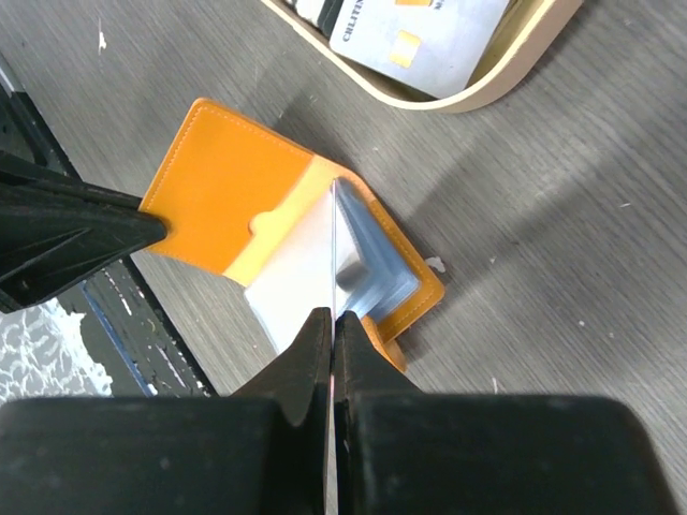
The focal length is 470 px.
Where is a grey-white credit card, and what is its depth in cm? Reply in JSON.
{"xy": [418, 40], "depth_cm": 16.9}
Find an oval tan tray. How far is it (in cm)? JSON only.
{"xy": [522, 42], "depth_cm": 14.6}
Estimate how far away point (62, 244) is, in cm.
22.2
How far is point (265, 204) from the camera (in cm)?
24.3
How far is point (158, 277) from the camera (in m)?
0.34
